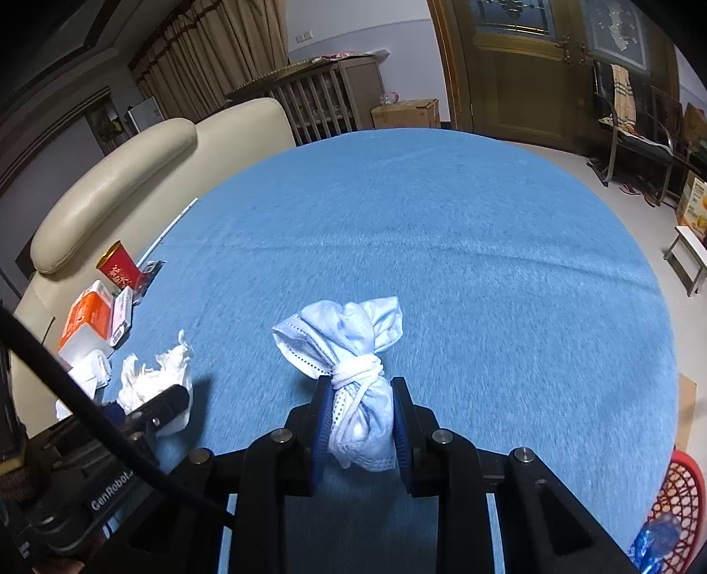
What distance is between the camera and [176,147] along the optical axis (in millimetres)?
519

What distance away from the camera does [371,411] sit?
0.322ft

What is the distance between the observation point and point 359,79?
1.625 meters

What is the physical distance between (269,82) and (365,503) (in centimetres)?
231.4

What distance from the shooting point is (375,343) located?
5.16 inches

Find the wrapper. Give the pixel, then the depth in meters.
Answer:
(152, 380), 0.140 meters

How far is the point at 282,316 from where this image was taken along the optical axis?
0.237 m

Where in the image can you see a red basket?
[681,501]

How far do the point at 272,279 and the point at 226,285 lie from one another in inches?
2.61

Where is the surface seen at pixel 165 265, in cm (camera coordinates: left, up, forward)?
(32.4, 4.4, 39.7)

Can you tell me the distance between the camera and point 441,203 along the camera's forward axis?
29.4 cm

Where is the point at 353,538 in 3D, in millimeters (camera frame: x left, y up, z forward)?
(1, -139, 106)

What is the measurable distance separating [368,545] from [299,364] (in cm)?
11.2

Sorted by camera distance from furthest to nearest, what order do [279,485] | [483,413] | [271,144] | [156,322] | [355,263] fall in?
[271,144]
[156,322]
[355,263]
[483,413]
[279,485]

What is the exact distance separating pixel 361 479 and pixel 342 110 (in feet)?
6.911

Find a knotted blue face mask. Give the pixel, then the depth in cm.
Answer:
[349, 353], 11.7 cm

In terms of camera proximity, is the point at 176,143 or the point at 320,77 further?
the point at 320,77

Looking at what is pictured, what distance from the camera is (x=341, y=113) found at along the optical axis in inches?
69.09

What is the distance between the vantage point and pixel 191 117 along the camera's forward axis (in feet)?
8.837

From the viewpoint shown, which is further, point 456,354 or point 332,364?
point 456,354
